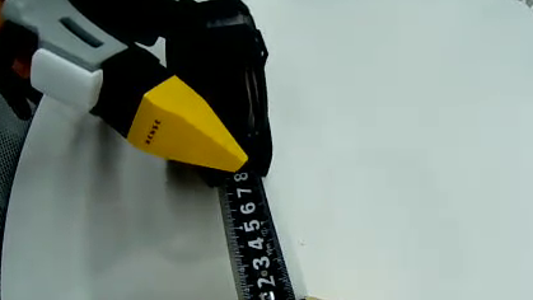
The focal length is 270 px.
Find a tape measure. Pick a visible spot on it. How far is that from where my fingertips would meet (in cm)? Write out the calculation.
Where the fingertips would meet: pixel (273, 298), depth ≈ 12.5 cm
Tape measure: pixel (257, 259), depth ≈ 12.1 cm
Ahead = object depth − fingertip depth = 12.1 − 12.5 = -0.4 cm
Right of the fingertips ≈ -0.8 cm
Down from the fingertips ≈ -2.3 cm
Total distance = √(ahead² + right² + down²) = √((-0.4)² + (-0.8)² + (-2.3)²) = 2.5 cm
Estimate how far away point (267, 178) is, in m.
0.16
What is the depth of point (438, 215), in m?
0.14
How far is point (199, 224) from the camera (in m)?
0.15
